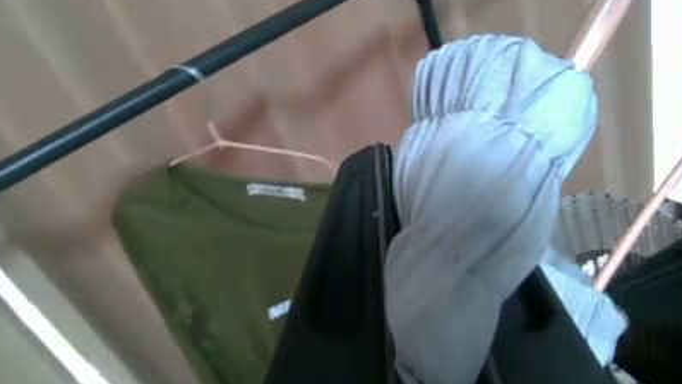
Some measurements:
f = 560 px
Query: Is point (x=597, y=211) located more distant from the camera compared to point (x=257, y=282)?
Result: yes
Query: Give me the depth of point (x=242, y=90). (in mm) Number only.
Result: 739
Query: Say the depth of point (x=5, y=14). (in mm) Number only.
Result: 579
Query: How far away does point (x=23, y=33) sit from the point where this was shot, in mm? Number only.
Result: 592
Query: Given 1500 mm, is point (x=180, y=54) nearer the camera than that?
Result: yes
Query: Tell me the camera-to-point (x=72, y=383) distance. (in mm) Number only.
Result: 735
